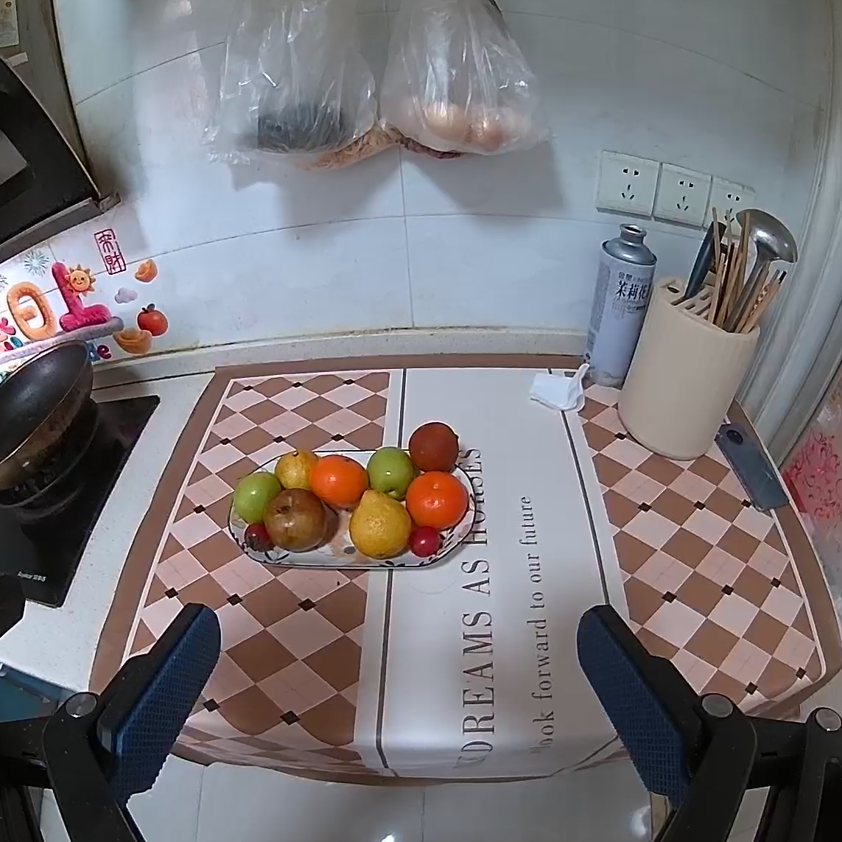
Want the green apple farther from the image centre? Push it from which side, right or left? Right
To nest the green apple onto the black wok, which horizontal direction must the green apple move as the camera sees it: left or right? Left
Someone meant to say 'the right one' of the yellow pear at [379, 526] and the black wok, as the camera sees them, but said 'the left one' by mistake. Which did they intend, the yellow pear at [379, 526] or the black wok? The yellow pear
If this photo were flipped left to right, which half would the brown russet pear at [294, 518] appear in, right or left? Right
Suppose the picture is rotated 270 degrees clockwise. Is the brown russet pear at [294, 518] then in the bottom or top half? Bottom
